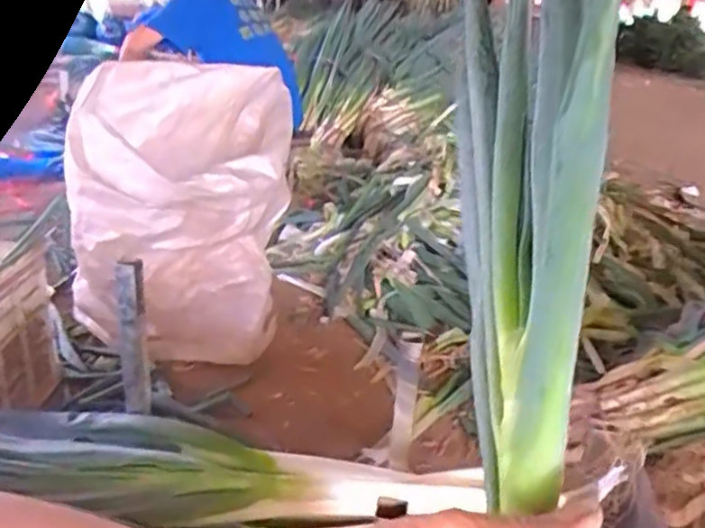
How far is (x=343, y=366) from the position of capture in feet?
4.938

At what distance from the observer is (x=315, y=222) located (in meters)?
2.103

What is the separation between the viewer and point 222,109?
1.574 meters

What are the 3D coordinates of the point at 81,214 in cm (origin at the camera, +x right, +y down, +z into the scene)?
(-52.8, -9.6, 126.4)

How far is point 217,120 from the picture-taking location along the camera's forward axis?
1586mm

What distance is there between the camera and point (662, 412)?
1.070m

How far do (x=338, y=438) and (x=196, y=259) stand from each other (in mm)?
478

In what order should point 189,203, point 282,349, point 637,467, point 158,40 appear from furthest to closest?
1. point 158,40
2. point 282,349
3. point 189,203
4. point 637,467

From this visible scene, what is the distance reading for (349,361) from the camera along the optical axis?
4.975ft

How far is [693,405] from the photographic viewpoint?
105.0 cm

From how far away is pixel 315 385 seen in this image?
4.657 feet

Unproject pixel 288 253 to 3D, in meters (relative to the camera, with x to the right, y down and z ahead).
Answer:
(-0.202, -0.032, 2.027)

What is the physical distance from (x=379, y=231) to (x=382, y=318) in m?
0.308

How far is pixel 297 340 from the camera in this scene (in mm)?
1611

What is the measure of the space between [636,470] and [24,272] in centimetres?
107.1

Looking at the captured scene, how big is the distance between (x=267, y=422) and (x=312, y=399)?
124 mm

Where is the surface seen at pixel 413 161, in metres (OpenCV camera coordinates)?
(0.204, -0.342, 2.168)

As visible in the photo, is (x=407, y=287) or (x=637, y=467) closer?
(x=637, y=467)

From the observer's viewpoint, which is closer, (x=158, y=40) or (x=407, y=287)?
(x=407, y=287)

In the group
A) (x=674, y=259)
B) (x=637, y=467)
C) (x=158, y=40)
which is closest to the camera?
(x=637, y=467)

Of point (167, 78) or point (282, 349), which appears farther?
point (282, 349)

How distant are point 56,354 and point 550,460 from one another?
1.347 m

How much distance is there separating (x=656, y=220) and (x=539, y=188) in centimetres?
174.2
